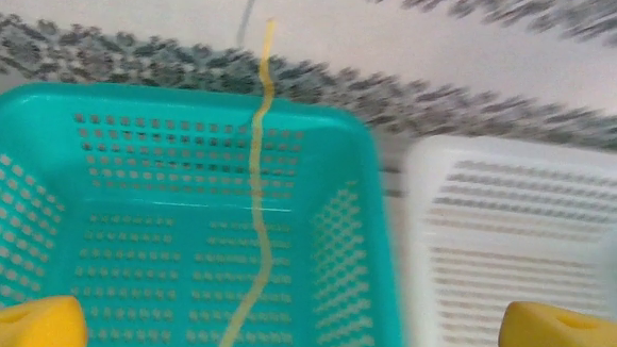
- To slide the teal plastic basket at (19, 122) away from the centre of the photo, which side of it should you push on, right or left?
= right
- Would the white slotted plastic basket at (509, 229) get closer to the centre if the camera's view shifted right?
= yes
